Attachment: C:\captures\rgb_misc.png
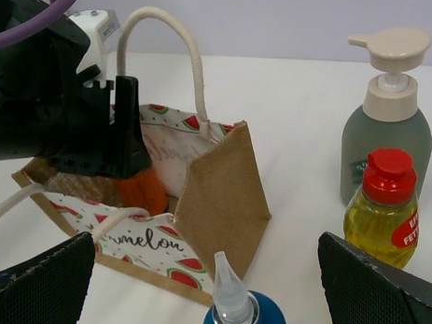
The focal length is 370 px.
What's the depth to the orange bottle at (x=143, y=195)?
approx. 458 millimeters
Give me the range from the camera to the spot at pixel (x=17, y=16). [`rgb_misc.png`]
approx. 230 millimeters
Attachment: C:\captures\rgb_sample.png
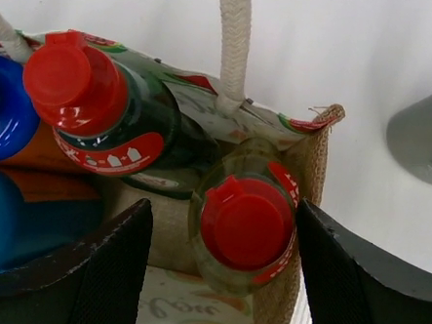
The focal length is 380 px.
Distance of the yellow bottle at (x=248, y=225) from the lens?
approx. 113 millimeters
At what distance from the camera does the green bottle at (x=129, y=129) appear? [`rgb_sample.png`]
approx. 145 millimeters
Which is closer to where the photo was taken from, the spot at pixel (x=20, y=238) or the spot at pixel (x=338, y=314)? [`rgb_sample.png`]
the spot at pixel (x=338, y=314)
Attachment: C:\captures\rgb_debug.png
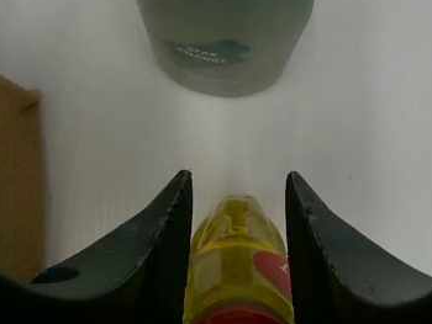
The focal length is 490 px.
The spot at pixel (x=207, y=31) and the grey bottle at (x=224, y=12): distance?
approx. 17 millimeters
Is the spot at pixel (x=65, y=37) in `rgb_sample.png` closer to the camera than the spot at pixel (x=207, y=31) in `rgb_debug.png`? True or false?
true
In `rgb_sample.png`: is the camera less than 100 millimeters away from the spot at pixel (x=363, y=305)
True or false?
true
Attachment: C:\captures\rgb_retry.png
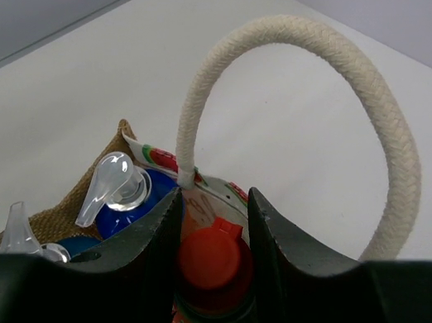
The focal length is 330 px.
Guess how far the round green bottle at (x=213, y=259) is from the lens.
approx. 111 millimeters
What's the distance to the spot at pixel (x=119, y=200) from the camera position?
approx. 176 millimeters
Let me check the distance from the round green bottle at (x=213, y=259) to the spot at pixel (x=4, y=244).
approx. 99 millimeters
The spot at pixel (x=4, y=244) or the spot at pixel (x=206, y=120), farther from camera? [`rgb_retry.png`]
the spot at pixel (x=206, y=120)
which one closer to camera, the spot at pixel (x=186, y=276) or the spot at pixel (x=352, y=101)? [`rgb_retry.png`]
the spot at pixel (x=186, y=276)
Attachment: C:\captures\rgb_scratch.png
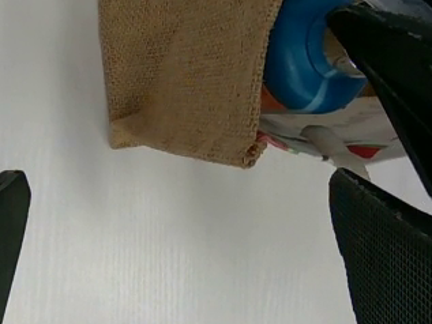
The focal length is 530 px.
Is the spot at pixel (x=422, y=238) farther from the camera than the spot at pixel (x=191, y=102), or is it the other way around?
the spot at pixel (x=191, y=102)
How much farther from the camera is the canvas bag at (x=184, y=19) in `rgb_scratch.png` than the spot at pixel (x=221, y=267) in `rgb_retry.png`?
148 millimeters
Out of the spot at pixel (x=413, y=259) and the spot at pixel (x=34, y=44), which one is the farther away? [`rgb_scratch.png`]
the spot at pixel (x=34, y=44)
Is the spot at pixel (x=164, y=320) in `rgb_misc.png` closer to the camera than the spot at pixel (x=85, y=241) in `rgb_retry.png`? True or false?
false
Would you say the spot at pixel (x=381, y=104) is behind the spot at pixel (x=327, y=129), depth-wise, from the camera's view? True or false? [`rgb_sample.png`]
true
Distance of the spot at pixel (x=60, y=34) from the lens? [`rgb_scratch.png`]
approx. 302 millimeters
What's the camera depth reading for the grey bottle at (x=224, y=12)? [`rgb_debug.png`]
approx. 188 millimeters
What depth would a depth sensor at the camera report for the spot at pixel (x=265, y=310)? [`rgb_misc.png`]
approx. 225 millimeters
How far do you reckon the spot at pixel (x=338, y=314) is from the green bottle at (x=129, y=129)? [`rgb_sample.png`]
approx. 95 millimeters
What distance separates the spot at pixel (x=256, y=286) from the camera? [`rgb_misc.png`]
approx. 394 millimeters
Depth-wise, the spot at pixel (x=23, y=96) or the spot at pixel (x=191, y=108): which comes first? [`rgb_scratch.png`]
the spot at pixel (x=191, y=108)
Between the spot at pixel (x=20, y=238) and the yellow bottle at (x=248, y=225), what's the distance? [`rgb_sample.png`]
approx. 134 millimeters
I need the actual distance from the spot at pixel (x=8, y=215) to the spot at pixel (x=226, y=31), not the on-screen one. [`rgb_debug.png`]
approx. 168 millimeters
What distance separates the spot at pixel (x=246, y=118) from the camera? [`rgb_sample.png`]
approx. 184 millimeters
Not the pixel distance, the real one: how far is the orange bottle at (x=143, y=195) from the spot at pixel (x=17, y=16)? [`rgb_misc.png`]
approx. 265 millimeters
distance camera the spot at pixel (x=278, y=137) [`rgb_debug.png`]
approx. 313 millimeters
